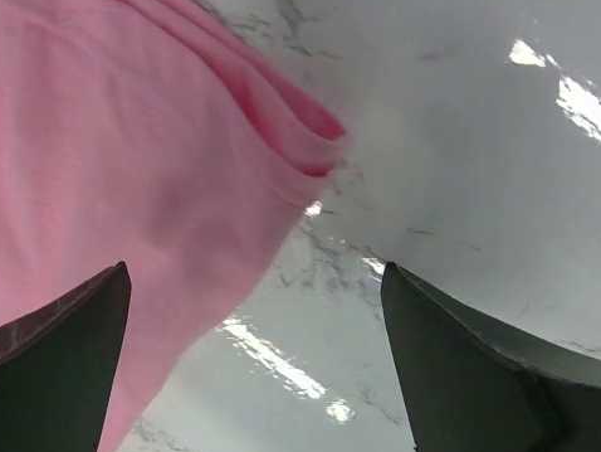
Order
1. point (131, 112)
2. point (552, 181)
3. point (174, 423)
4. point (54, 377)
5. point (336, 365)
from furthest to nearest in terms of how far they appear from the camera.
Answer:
point (174, 423) → point (336, 365) → point (131, 112) → point (552, 181) → point (54, 377)

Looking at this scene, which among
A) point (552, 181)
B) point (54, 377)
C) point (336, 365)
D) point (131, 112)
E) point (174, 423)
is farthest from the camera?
point (174, 423)

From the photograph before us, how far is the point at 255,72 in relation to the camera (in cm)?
13.9

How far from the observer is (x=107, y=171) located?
16.8cm

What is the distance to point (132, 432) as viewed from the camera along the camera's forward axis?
22.1cm

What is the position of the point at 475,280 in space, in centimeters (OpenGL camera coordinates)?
(5.2, -1.6, -15.0)

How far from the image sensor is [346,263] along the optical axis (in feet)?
0.520

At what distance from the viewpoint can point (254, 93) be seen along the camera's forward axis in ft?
0.465

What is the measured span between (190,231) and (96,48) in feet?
0.219

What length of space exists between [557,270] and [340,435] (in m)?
0.099

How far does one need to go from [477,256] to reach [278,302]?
0.217ft

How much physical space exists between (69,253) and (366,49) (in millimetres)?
135

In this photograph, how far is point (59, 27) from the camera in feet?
0.490

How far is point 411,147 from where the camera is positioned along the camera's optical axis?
0.455ft

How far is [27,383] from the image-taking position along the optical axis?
0.265 ft

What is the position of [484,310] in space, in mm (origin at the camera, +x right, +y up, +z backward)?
(55, -25, -153)

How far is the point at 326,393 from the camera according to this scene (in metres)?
0.182

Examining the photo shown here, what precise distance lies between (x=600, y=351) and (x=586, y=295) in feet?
0.063

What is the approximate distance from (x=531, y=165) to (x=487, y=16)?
1.57 inches

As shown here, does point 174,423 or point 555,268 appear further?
point 174,423

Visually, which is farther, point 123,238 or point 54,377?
point 123,238

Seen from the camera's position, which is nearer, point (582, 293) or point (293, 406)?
point (582, 293)

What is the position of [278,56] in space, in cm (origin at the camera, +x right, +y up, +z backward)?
(-0.6, 4.8, -13.7)
